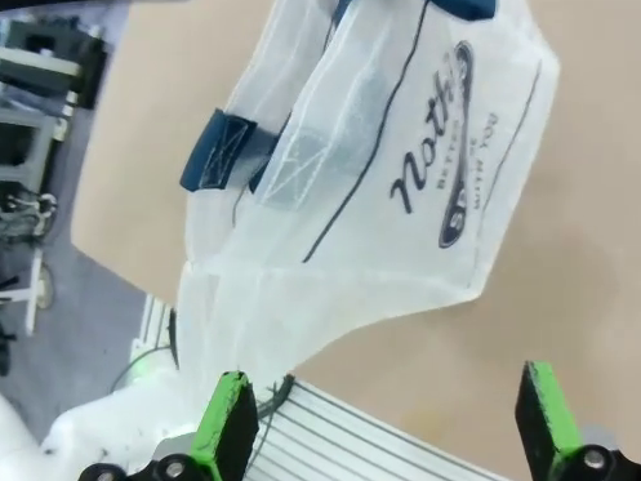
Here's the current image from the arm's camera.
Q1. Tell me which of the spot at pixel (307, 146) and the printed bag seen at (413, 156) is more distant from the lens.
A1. The printed bag seen at (413, 156)

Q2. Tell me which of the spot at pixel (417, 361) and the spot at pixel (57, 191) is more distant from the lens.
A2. The spot at pixel (57, 191)

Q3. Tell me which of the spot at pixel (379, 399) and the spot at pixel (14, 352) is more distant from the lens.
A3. The spot at pixel (14, 352)

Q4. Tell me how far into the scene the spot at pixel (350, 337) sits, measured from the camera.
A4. 17.5 inches

